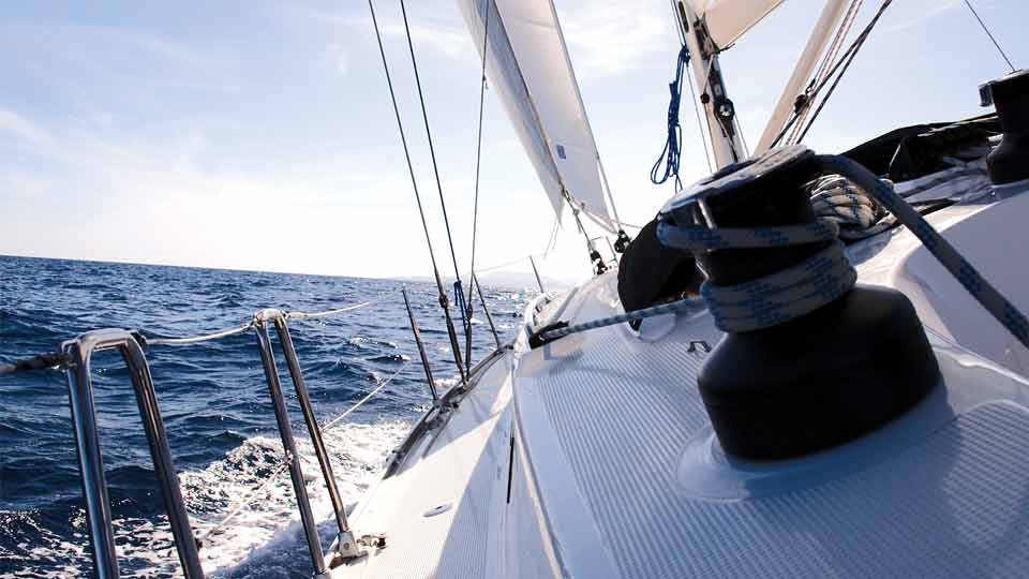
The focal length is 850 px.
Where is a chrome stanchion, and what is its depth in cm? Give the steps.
Location: (317, 442)
Endpoints: (279, 315), (352, 558)
Apparent span = √((352 − 279)² + (558 − 315)²) = 254 px
Real span ≈ 58.0 cm
Depth = focal length × real span / apparent span = 850 × 58.0 / 254 = 194.1 cm
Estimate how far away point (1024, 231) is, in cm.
141.6
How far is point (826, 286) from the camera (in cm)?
81.5
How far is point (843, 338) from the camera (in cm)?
80.5
